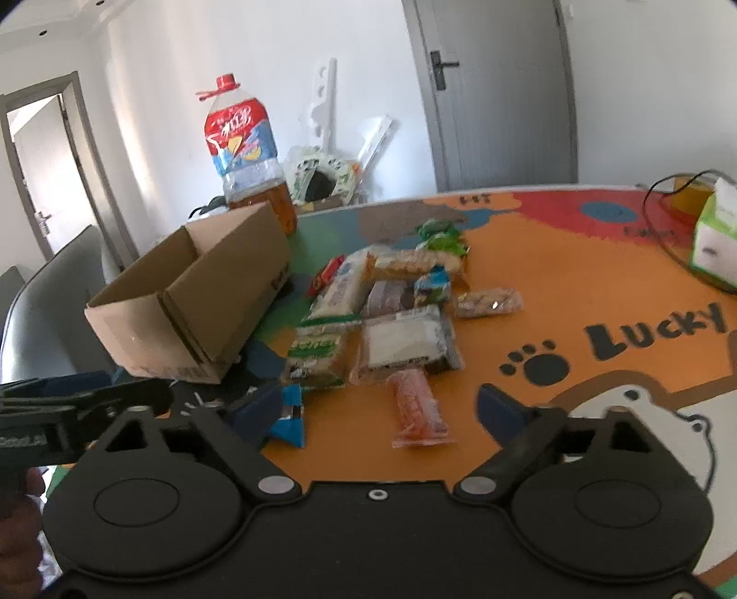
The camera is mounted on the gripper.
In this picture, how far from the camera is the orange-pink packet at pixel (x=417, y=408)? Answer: It's 20.6 centimetres away.
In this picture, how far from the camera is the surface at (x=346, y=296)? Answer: It's 31.5 centimetres away.
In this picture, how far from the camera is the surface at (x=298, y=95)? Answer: It's 168.8 centimetres away.
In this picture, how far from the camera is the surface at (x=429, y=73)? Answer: It's 153.7 centimetres away.
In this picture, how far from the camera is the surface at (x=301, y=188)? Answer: It's 170.5 centimetres away.
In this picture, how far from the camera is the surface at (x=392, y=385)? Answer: It's 24.3 centimetres away.
